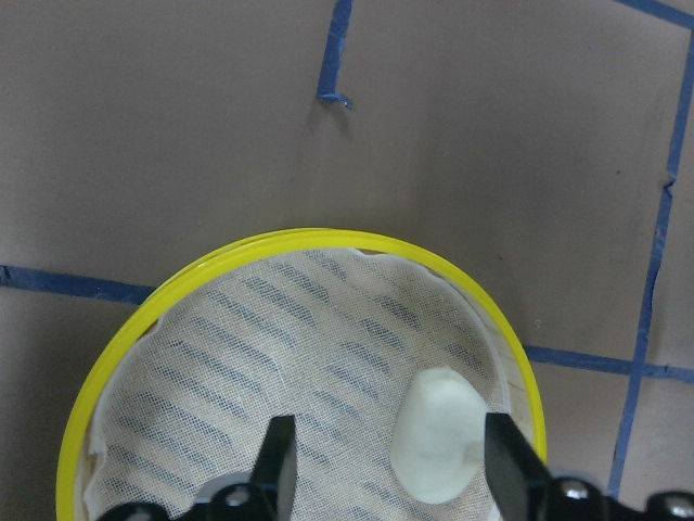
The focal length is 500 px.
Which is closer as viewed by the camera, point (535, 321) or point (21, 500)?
point (21, 500)

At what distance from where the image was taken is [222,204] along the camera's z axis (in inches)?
10.43

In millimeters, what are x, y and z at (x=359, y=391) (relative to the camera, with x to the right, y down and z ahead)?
(5, 67, 262)

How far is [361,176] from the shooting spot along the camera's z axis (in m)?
0.284

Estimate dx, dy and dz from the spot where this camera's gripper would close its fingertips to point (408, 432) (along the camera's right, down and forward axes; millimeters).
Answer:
(18, 32, 103)

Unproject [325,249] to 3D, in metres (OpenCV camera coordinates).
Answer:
(-0.012, -0.007, 0.249)

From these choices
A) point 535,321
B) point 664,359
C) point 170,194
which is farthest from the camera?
point 664,359

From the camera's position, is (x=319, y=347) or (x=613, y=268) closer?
(x=319, y=347)

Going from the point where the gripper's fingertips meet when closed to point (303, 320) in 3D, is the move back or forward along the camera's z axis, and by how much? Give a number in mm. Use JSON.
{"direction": "forward", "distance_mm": 90}

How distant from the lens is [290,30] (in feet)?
0.888

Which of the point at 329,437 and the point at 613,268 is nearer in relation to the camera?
the point at 329,437

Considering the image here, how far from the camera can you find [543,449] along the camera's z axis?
264 millimetres

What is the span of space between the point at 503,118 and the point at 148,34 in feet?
0.670

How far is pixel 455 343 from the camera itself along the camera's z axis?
274 mm

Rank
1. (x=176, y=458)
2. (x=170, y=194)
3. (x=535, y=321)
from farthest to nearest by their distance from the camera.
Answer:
(x=535, y=321)
(x=170, y=194)
(x=176, y=458)

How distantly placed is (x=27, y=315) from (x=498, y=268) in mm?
257

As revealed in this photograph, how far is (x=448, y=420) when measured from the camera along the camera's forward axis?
26.5cm

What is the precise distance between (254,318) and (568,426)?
0.727ft

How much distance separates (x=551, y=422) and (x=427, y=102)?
0.216 m

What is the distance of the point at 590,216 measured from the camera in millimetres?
326

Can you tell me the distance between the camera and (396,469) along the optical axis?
0.267 m

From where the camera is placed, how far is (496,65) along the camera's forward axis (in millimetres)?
304

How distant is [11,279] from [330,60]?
0.196 metres

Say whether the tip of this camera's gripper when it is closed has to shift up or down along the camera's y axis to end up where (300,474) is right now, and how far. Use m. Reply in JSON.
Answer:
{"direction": "down", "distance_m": 0.050}

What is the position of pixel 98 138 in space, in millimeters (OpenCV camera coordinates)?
(-124, -61, 248)

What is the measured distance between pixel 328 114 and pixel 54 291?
167 mm

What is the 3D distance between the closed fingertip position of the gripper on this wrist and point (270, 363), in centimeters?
10.2
